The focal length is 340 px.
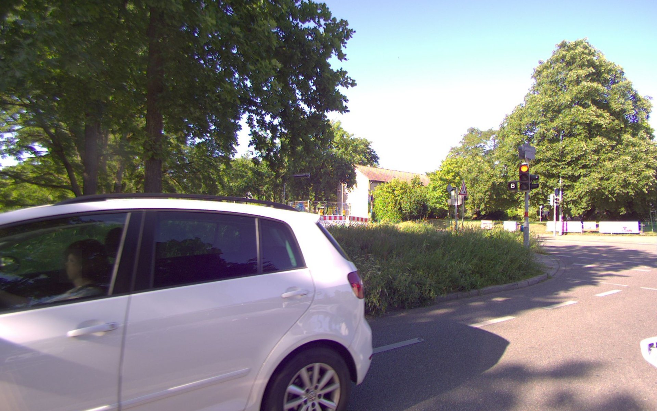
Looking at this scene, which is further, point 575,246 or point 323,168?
point 323,168

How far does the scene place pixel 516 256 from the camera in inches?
323

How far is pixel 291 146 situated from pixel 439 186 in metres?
34.9

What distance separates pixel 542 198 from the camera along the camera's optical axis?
98.5ft

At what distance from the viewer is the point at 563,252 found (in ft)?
43.6

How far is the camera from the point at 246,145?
7898 millimetres

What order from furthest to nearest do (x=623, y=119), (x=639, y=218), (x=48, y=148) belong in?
1. (x=639, y=218)
2. (x=623, y=119)
3. (x=48, y=148)

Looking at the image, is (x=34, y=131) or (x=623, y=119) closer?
(x=34, y=131)

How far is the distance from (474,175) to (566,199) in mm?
8607

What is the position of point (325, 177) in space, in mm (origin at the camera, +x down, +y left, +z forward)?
(-2712, 511, 31139)

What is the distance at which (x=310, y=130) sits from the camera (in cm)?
598

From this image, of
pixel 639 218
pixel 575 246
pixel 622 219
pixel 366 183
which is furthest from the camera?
pixel 366 183

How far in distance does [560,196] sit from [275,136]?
2946 centimetres

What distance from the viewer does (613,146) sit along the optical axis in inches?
1082

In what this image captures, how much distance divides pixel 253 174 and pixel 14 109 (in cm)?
2081

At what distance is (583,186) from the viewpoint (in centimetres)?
2764

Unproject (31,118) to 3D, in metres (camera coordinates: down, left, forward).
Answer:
(-4.06, 14.11, 15.90)

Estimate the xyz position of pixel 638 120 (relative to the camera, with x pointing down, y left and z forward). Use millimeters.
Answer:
(-7024, -25671, 28135)

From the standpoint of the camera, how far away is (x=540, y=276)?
27.1ft

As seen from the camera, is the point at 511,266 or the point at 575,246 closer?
the point at 511,266

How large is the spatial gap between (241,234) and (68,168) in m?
22.0

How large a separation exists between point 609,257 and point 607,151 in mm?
19759

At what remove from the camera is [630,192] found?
2678 cm
